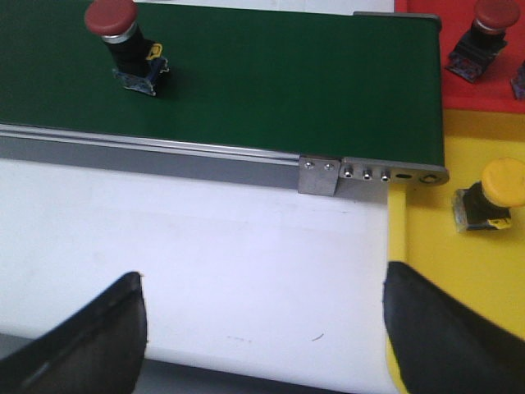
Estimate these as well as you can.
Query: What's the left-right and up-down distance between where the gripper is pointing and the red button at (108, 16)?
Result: Left 4 in, up 3 in
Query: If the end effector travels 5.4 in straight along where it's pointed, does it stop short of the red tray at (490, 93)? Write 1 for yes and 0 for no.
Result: 1
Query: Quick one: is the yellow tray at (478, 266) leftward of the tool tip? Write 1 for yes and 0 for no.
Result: 0
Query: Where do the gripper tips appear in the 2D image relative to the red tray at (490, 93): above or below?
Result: Below
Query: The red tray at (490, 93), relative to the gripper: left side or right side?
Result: Right
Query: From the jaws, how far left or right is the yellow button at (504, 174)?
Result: Right 7 in
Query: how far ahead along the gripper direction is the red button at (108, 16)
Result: 8 in
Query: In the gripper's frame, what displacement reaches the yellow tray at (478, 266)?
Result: Right 7 in, down 4 in, forward 8 in
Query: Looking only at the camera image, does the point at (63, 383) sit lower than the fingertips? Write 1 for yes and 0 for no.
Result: 1
